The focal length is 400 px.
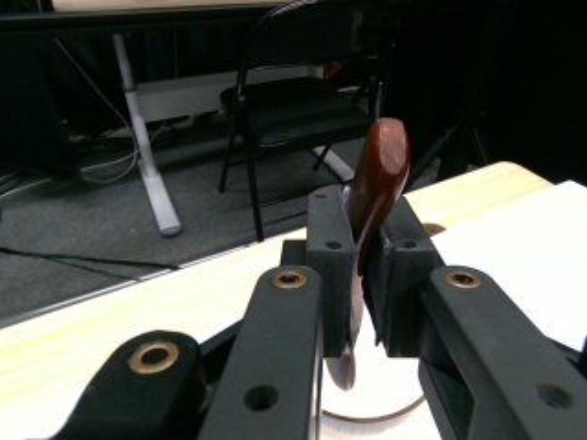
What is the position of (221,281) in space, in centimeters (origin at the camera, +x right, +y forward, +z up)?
(-7.4, 42.1, -6.4)

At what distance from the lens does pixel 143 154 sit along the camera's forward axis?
1.575 metres

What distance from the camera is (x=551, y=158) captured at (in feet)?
3.722

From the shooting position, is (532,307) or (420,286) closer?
(420,286)

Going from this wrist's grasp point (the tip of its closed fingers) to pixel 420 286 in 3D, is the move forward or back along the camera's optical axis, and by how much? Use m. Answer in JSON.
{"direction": "back", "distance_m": 0.029}

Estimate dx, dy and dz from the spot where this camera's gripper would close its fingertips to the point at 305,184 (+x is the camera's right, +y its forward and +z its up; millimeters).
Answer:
(33, 1531, 149)

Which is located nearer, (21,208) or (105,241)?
(105,241)

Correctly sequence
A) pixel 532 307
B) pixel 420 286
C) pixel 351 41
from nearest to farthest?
pixel 420 286, pixel 532 307, pixel 351 41

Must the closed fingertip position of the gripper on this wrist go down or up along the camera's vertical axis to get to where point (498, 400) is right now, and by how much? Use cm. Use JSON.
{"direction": "down", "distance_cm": 2.1}

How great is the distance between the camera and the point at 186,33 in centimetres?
153.1

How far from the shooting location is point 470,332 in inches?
2.33

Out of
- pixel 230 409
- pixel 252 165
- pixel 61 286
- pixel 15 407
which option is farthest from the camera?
pixel 61 286

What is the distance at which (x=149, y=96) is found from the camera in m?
1.467

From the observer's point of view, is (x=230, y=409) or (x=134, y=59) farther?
(x=134, y=59)

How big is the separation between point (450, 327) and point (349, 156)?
68.76 inches

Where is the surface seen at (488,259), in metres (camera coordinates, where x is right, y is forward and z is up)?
(0.208, 0.408, -0.042)

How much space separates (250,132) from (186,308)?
80.6 cm

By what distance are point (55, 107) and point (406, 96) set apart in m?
1.260

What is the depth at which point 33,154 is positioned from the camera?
5.147 ft

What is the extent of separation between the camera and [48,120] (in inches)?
56.95

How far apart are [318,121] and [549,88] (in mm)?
681

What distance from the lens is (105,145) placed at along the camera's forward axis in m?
1.904

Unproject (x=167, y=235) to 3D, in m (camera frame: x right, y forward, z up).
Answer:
(-0.428, 1.408, -0.054)

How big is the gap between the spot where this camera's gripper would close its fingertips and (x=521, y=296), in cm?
33.9

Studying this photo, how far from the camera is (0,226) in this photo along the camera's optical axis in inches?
57.65

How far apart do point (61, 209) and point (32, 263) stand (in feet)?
0.880

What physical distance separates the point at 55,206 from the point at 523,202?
1593mm
